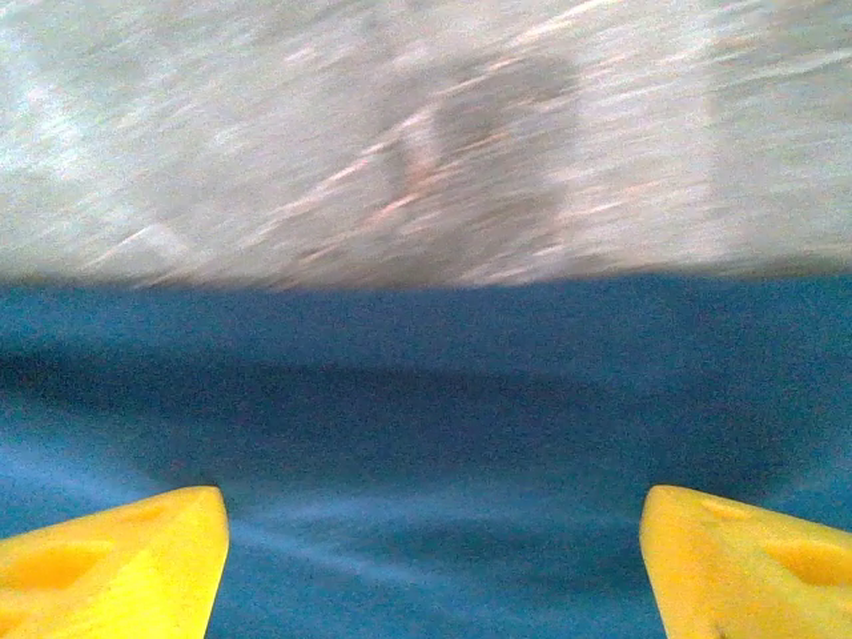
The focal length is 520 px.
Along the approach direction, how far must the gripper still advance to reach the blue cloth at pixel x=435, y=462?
0.014m
